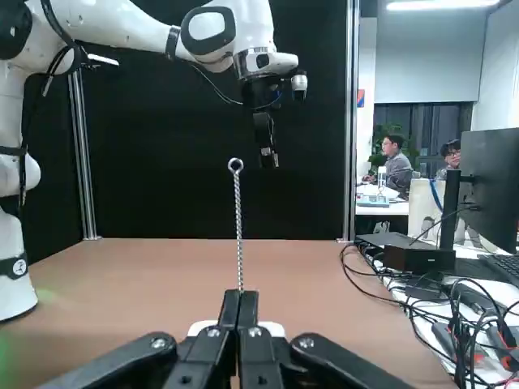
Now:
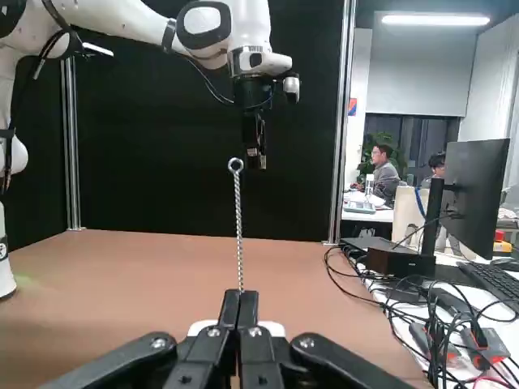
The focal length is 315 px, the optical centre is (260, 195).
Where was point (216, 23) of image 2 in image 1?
[221, 27]
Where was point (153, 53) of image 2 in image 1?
[158, 61]
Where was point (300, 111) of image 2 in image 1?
[309, 108]
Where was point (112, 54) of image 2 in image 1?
[117, 64]
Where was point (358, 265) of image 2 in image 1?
[375, 262]
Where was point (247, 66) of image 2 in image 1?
[254, 67]
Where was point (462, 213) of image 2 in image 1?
[481, 205]
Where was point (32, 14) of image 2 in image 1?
[39, 33]
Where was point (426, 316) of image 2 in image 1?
[450, 315]
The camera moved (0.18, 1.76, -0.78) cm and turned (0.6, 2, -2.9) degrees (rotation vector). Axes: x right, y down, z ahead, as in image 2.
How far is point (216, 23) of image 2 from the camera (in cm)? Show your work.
In image 1: (221, 27)
Lens distortion: small
Without the rotation = (221, 27) rotated by (-0.6, -2, 2.9) degrees = (219, 28)
Parallax in y = 28 - 23 = 5 px, too small to triangulate
Depth by eye ≈ 59.7 cm
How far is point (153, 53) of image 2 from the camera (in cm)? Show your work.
In image 1: (158, 61)
Lens distortion: small
Without the rotation = (158, 61) rotated by (-0.6, -2, 2.9) degrees = (153, 58)
Parallax in y = 58 - 53 = 5 px, too small to triangulate
Depth by eye ≈ 127.6 cm
